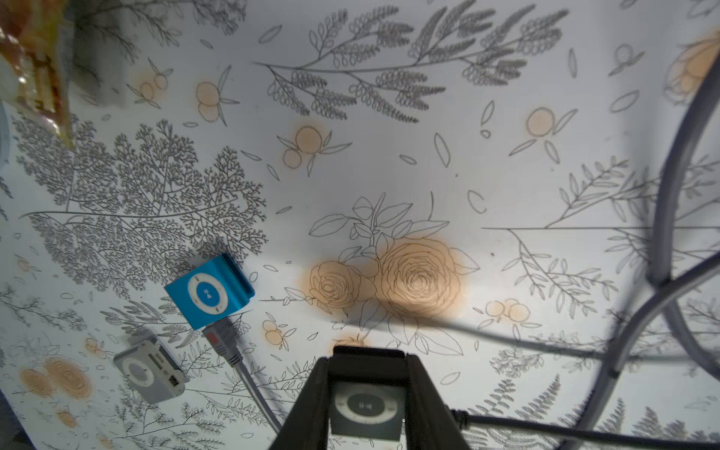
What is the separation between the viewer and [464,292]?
119mm

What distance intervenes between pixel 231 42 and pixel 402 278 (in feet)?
0.390

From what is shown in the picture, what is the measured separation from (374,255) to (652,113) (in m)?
0.111

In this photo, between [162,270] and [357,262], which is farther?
[162,270]

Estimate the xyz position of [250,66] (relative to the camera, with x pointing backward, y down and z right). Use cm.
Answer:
(-10.3, -6.0, -4.6)

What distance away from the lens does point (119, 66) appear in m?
0.112

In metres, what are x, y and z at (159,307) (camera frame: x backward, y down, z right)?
(-0.157, 0.049, -0.127)

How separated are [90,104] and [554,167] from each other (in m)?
0.207

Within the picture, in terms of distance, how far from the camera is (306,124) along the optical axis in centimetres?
10.6

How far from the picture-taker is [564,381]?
0.125m

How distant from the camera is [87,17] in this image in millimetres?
108

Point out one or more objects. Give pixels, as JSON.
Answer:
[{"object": "black cable", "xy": [546, 425]}]

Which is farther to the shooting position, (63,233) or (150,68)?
(63,233)

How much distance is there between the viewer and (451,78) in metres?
0.093

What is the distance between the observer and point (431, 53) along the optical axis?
0.091m

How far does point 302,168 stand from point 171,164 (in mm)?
67

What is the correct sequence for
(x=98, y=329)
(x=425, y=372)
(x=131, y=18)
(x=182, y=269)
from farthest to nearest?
(x=98, y=329), (x=182, y=269), (x=131, y=18), (x=425, y=372)

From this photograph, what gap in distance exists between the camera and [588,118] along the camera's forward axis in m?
0.089
